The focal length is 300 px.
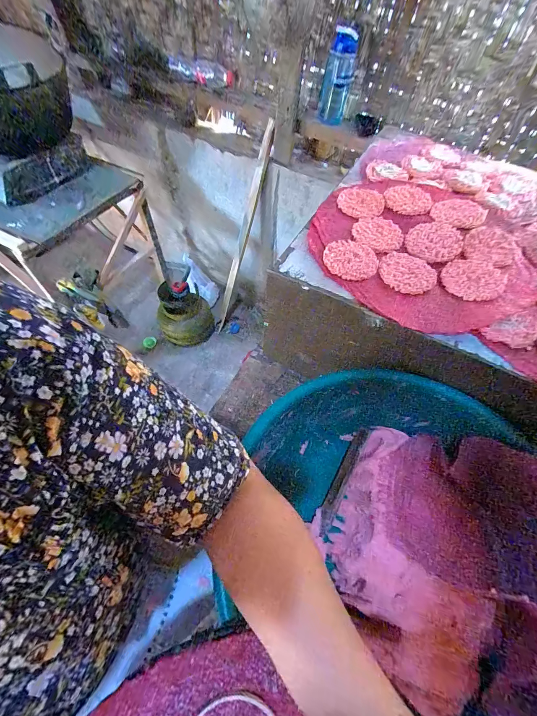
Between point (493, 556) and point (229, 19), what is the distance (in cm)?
142.3

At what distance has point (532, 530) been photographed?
1.138 ft

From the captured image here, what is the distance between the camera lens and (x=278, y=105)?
94.4 cm

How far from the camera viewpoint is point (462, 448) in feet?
1.39

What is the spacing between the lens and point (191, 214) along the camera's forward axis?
4.694ft

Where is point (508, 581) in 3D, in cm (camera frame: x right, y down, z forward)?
(27.7, 25.7, 34.1)

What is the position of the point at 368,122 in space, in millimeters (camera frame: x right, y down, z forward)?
(308, -722, 905)

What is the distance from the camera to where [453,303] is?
408 mm

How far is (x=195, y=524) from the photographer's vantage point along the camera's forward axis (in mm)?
227

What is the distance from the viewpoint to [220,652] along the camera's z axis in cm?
25.6

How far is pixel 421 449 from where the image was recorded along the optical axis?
0.46 meters

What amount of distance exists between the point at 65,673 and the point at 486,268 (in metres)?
0.62

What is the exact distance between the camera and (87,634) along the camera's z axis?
20.8 centimetres

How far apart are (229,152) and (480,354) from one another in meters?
1.16

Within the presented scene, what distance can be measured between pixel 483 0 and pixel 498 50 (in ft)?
0.34

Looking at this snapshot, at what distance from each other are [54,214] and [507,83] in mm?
1415

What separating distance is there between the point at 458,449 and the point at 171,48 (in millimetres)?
1501

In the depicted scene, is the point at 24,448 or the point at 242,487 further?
the point at 242,487

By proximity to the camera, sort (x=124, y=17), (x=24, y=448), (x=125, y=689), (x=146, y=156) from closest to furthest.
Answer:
(x=24, y=448) < (x=125, y=689) < (x=124, y=17) < (x=146, y=156)

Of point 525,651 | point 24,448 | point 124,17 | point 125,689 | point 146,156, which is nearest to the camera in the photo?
point 24,448

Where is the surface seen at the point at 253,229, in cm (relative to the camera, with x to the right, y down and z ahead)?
(-6.7, -56.2, 129.2)

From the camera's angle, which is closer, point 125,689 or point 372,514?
point 125,689

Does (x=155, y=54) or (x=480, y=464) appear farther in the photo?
(x=155, y=54)
